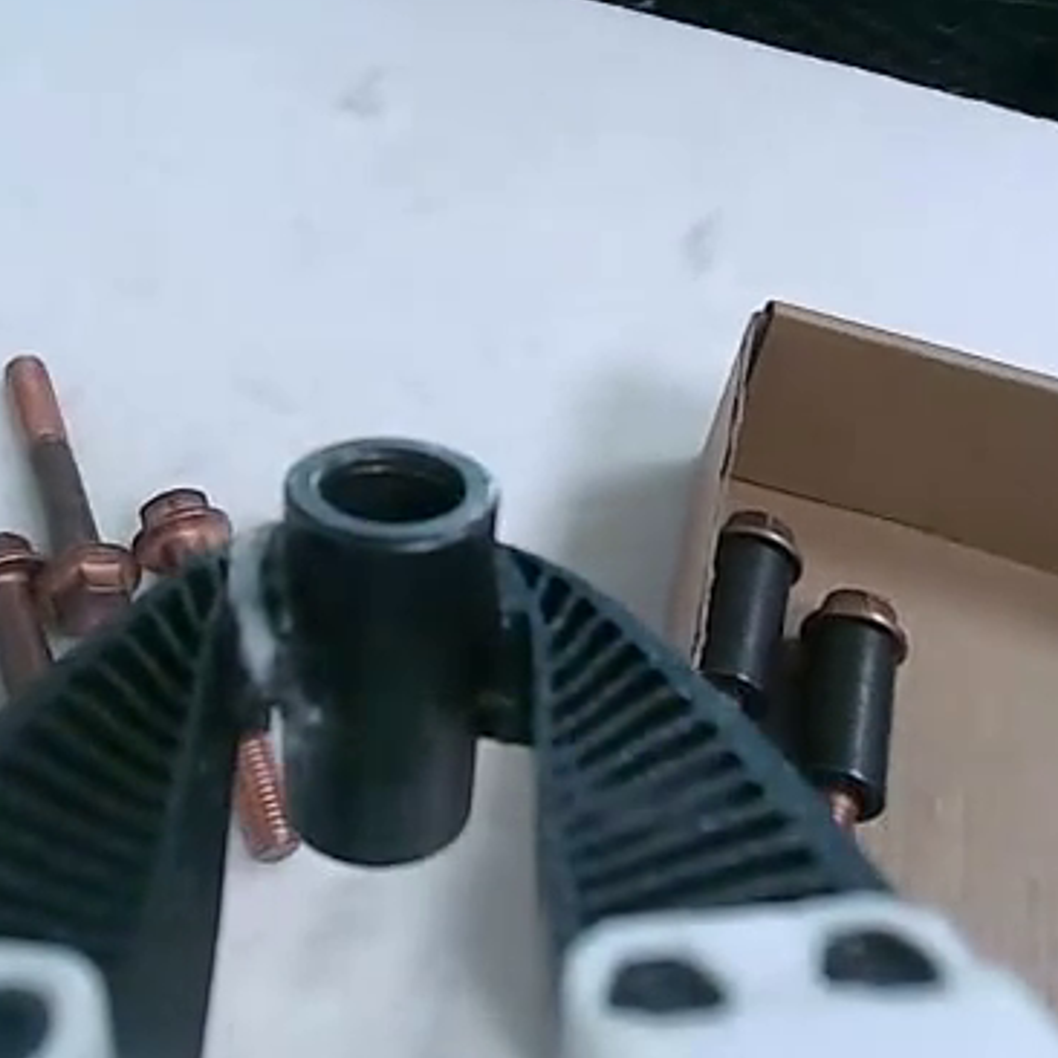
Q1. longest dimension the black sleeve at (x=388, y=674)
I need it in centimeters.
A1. 4.0 centimeters

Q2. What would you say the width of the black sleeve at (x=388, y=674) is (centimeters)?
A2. 2.4 centimeters

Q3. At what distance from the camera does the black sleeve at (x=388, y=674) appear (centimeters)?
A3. 11.4 centimeters

